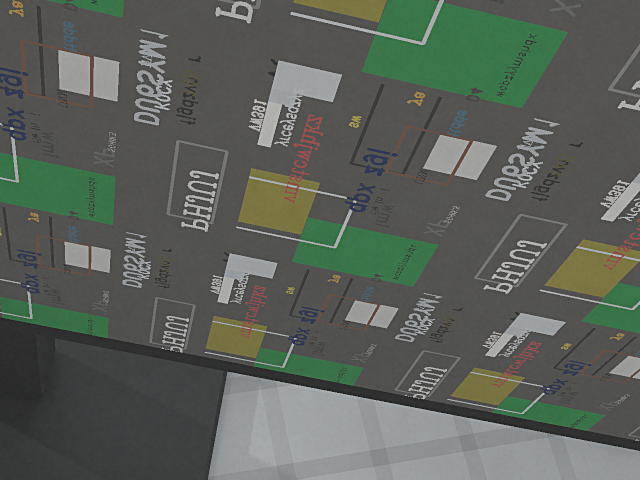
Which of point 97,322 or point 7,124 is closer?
point 7,124

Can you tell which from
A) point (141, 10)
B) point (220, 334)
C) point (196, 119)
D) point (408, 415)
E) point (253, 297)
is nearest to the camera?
point (141, 10)

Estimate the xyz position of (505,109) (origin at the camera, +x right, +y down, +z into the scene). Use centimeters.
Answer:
(4.4, -3.1, 24.6)

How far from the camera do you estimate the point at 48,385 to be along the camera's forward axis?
48.5 centimetres

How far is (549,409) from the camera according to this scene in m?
0.40

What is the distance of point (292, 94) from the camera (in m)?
0.25

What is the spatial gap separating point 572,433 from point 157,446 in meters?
0.19

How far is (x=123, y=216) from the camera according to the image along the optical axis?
31.1 centimetres

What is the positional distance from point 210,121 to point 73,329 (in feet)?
0.49

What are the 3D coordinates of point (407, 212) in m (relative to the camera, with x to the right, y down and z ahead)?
(0.024, -0.008, 0.290)

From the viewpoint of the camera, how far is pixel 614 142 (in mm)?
252

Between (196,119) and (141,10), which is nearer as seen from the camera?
(141,10)

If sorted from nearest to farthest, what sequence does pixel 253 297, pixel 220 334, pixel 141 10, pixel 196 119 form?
pixel 141 10 → pixel 196 119 → pixel 253 297 → pixel 220 334

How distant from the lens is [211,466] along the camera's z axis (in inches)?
19.37

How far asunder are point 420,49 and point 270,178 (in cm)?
6.8

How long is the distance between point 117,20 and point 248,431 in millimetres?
304

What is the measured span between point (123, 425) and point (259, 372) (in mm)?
113

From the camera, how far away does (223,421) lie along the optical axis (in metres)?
0.50

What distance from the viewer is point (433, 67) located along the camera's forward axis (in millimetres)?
237

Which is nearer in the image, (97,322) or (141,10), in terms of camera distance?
(141,10)

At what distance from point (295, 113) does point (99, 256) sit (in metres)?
0.11

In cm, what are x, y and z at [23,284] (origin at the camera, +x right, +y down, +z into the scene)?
(-10.2, 1.5, 35.9)

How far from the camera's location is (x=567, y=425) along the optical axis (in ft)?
1.33
